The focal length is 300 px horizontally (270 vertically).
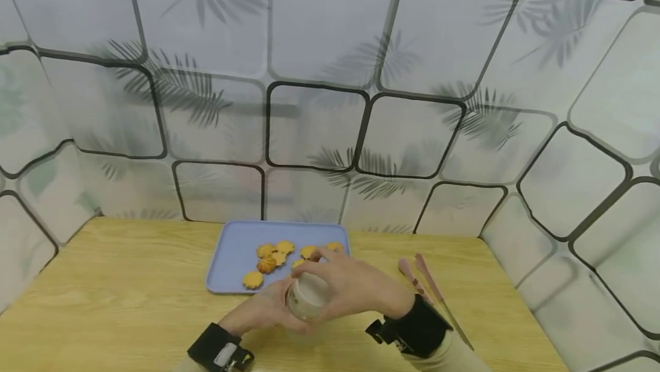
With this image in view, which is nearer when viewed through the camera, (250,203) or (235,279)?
(235,279)

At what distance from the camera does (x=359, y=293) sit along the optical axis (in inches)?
14.36

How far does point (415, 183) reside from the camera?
0.70 meters

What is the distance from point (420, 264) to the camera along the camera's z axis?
0.67 m

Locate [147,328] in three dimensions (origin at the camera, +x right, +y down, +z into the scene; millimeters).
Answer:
(-308, 267, 488)

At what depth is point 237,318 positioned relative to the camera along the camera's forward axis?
431mm

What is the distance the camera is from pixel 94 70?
19.49 inches

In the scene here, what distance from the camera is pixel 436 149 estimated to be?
2.117ft

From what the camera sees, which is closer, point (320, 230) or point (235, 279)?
point (235, 279)

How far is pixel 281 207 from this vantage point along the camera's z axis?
2.341 feet

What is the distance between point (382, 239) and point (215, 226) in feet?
1.37

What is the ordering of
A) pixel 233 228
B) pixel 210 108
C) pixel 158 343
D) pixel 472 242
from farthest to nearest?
pixel 472 242, pixel 233 228, pixel 210 108, pixel 158 343

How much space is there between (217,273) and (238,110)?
36.1cm

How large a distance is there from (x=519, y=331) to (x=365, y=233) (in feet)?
1.24

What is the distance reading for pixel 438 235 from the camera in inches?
31.26

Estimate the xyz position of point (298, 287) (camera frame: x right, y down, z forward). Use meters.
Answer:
(-0.047, 0.169, 0.441)

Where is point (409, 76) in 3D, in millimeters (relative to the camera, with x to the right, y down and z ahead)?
(145, -220, 549)

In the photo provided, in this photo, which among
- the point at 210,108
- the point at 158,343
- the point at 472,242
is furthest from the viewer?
the point at 472,242

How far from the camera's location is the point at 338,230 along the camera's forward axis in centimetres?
74.4

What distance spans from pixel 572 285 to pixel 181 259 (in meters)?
0.77

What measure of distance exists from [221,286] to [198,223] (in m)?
0.21

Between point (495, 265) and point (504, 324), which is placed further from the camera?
point (495, 265)

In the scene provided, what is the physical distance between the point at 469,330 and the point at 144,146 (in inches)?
29.46
